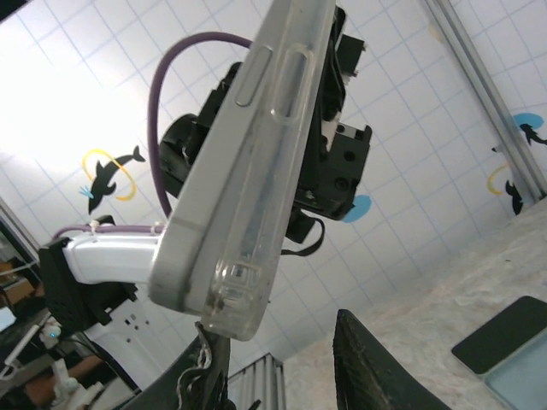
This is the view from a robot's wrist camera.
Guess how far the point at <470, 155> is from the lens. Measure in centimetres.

76.2 centimeters

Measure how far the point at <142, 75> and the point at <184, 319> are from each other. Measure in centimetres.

55.8 centimeters

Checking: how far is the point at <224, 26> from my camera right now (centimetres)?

70.4 centimeters

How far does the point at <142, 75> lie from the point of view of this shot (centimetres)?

71.3 centimeters

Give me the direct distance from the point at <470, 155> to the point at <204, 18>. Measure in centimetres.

66.2 centimeters

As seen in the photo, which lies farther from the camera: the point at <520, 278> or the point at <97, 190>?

The point at <97, 190>

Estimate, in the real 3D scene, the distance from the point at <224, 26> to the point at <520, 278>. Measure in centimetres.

73.5 centimeters

